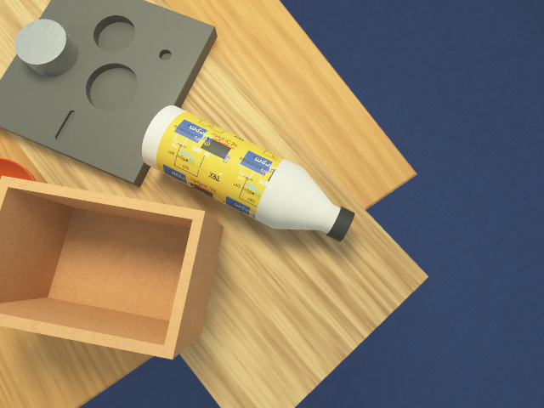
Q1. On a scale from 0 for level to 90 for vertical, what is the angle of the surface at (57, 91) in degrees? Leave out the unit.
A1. 0

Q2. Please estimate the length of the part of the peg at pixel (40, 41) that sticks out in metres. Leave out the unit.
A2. 0.021

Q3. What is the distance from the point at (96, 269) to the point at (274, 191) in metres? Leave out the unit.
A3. 0.189

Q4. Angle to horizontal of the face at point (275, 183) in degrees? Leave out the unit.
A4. 1

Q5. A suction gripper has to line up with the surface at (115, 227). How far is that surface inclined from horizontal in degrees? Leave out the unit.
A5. 0

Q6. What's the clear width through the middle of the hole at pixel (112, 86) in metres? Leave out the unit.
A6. 0.054

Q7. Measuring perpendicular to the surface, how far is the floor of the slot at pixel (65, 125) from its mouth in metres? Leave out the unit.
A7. 0.003

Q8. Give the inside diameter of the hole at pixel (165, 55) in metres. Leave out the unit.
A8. 0.013

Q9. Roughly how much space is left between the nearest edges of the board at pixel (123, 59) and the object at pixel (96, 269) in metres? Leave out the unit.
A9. 0.025

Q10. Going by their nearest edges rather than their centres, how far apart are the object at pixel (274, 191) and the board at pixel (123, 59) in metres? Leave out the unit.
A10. 0.010

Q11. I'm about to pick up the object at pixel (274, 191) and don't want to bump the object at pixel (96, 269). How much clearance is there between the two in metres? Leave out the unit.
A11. 0.017

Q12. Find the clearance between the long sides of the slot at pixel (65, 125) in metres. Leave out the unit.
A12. 0.007

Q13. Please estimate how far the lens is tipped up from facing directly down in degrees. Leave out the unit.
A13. 11

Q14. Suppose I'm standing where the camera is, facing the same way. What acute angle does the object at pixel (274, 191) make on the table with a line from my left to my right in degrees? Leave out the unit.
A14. 27

